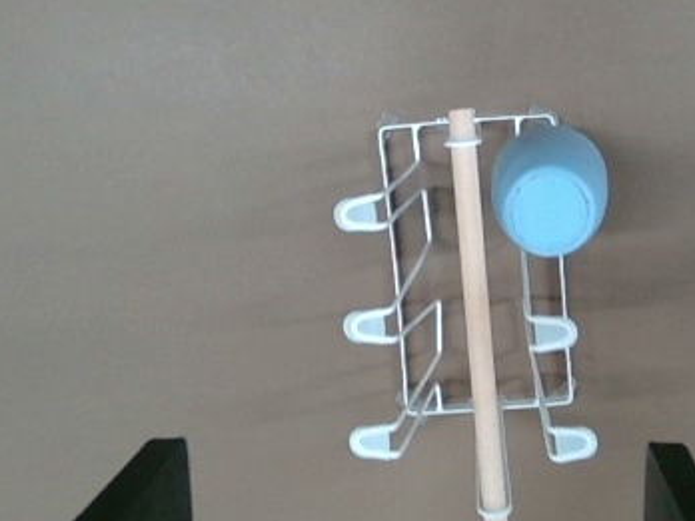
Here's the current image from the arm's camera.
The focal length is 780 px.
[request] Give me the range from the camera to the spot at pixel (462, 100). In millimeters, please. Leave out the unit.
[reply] 570
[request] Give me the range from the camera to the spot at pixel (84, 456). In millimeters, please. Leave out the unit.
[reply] 689
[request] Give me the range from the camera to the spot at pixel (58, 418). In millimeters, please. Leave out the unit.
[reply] 685
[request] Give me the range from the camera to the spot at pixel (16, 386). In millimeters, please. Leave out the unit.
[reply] 684
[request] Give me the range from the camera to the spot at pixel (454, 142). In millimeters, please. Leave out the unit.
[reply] 404
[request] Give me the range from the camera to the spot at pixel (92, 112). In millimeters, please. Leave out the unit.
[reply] 621
